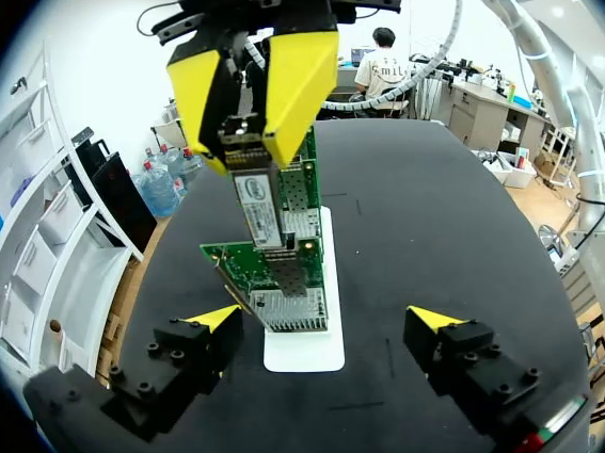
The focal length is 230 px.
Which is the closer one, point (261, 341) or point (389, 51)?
point (261, 341)

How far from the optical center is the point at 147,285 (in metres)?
0.278

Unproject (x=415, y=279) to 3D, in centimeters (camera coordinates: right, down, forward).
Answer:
(13.4, 6.4, 23.9)

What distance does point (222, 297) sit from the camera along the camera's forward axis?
0.256 m

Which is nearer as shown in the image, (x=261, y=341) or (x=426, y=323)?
(x=426, y=323)

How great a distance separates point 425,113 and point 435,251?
8.252ft

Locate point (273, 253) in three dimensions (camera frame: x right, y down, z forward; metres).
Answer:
(-0.014, 0.013, 0.105)

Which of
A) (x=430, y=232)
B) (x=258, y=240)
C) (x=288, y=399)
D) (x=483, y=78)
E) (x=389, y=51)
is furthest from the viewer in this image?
(x=483, y=78)

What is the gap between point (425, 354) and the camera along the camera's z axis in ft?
0.236

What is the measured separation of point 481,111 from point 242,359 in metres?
2.099

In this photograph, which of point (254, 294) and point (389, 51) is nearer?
point (254, 294)

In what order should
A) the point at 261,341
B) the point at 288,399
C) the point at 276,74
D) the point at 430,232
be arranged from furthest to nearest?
the point at 430,232 > the point at 261,341 > the point at 288,399 > the point at 276,74

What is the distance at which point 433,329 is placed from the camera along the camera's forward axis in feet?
0.227

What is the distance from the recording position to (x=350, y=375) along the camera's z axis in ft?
0.580

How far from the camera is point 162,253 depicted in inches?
12.66

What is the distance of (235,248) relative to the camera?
115mm

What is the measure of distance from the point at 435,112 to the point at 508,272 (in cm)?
233.0

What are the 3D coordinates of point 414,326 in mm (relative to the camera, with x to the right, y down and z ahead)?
(51, 47, 87)

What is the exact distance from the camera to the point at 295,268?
0.370 feet

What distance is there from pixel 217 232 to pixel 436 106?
2428mm

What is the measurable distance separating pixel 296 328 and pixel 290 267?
96 millimetres

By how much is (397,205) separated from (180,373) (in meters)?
0.348

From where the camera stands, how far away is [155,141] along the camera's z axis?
1.921 meters
